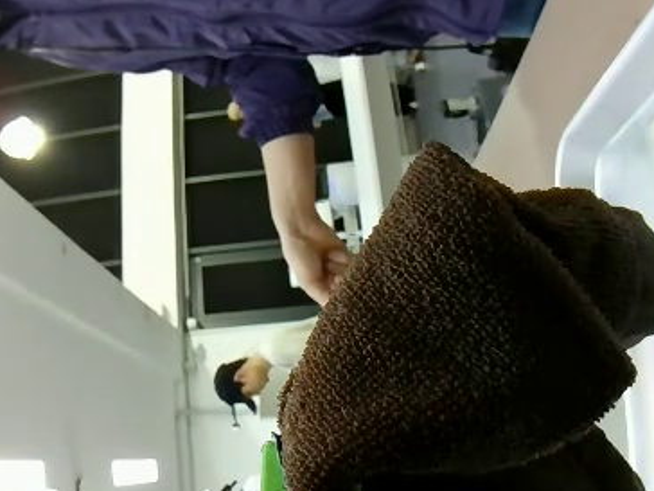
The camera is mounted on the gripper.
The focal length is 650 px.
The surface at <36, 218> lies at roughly 3.5 m from the camera.
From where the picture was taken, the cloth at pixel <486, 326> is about 0.1 m away.
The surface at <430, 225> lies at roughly 0.1 m from the camera.
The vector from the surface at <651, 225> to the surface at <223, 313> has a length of 6.0 m.
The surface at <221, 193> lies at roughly 6.2 m from the camera.
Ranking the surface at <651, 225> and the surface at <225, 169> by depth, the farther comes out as the surface at <225, 169>.
